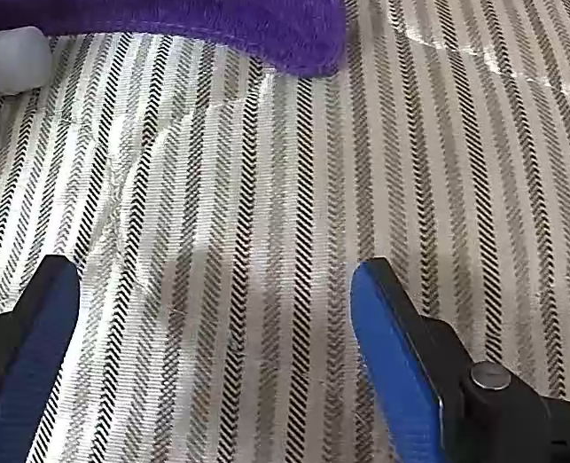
what is distance of the surface at 464,198 to the camera
A. 14.2 centimetres
B. 88.1 centimetres
C. 26.1 centimetres
D. 47.9 centimetres
-> A.
For the surface at 64,102 and the surface at 74,294, whose distance to the camera is larger?
A. the surface at 74,294
B. the surface at 64,102
-> B.
Of the surface at 444,401 and the surface at 149,79, which is a longer way from the camera?
A. the surface at 149,79
B. the surface at 444,401
-> A.
What depth would a depth sensor at the camera report for the surface at 244,270?
A. 1.6 centimetres
B. 14.2 centimetres
C. 6.9 centimetres
D. 3.3 centimetres
-> B.
distance from camera to the surface at 16,219?
A. 79.7 centimetres
B. 15.6 centimetres
C. 26.9 centimetres
D. 46.3 centimetres
-> B.
